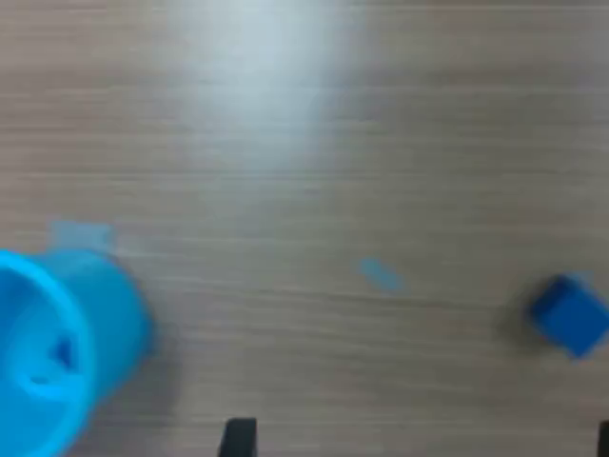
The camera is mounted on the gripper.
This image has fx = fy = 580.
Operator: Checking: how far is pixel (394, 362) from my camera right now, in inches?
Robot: Roughly 11.7 in
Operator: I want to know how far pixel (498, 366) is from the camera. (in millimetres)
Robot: Roughly 291 mm
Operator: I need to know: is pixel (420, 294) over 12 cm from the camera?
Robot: Yep
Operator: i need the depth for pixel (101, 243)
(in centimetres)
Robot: Roughly 31.3 cm
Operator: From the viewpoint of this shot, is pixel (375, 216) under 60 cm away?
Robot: Yep
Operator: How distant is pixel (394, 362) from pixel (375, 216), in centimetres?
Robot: Roughly 7.5 cm
